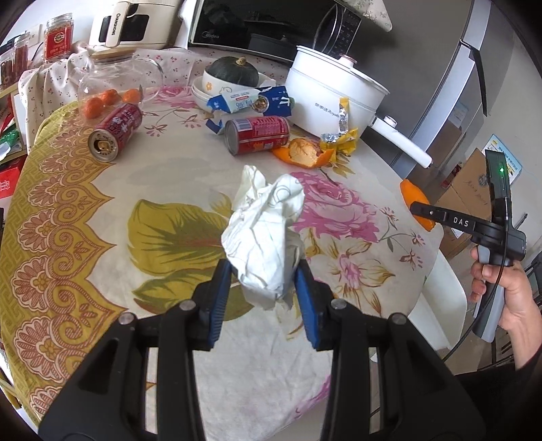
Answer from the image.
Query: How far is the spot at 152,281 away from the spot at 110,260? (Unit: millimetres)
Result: Around 43 millimeters
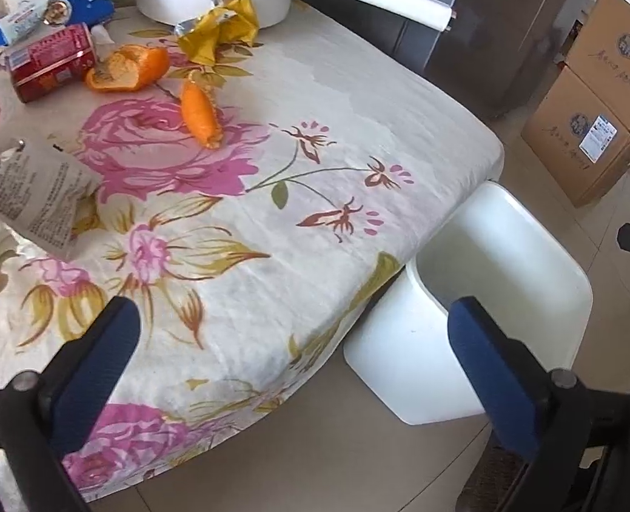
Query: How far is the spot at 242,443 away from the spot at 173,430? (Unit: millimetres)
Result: Around 293 millimeters
